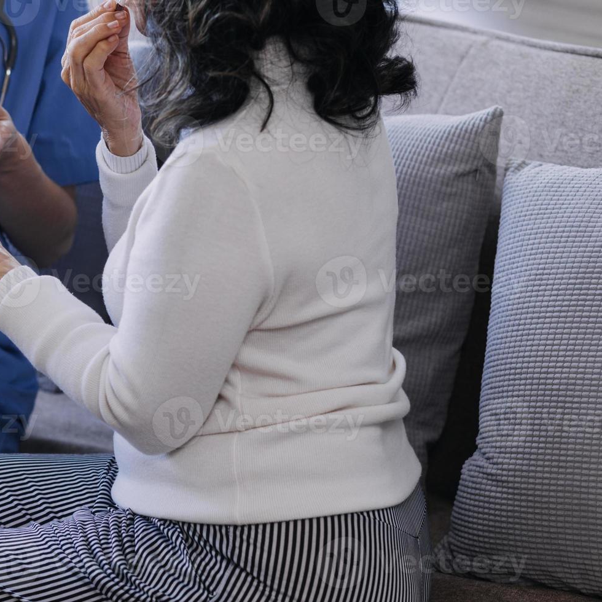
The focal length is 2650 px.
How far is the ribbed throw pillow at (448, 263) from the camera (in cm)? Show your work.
Endpoints: (408, 115), (424, 464)
True size ≈ 35.6 cm
Apparent size = √((424 - 408)² + (464 - 115)²) = 349 px
Depth = focal length · true size / apparent size = 2650 · 35.6 / 349 = 270.3 cm
